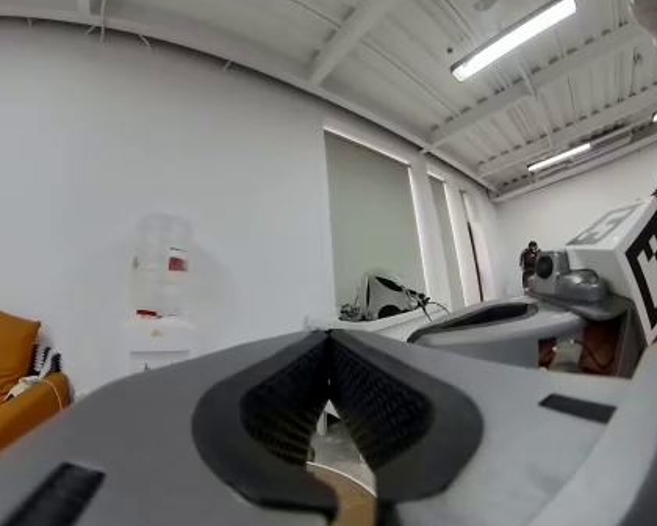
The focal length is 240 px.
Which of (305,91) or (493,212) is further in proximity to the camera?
(493,212)

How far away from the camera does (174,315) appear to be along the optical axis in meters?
0.991

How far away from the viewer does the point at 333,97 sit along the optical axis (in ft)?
6.206

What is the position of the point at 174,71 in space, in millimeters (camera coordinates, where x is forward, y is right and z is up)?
(1189, -1176, 1365)

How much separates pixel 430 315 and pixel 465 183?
3.416 metres

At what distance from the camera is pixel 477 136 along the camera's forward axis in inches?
113.69

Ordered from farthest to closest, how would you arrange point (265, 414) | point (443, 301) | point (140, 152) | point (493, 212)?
point (493, 212), point (443, 301), point (140, 152), point (265, 414)

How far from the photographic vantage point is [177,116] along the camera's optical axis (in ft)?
3.996

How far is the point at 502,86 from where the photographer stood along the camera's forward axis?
6.169ft

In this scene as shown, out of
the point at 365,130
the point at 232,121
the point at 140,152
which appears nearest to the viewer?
the point at 140,152

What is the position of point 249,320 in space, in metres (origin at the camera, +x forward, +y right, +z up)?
(1.417, -0.474, -0.357)

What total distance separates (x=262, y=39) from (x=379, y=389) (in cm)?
232.9

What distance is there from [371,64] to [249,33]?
1.160m

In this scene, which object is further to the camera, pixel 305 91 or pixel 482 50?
pixel 305 91

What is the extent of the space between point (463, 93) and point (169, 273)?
3.213 m

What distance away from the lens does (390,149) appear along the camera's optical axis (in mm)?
2612

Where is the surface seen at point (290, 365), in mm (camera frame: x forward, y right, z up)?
(90, -14, -40)

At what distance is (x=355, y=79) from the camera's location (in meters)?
1.879

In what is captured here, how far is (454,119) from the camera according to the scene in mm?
2484

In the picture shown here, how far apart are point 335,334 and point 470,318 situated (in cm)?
12.1

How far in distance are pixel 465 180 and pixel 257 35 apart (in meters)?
4.176

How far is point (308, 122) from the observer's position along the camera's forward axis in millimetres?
1889

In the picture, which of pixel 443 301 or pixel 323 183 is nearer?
pixel 323 183
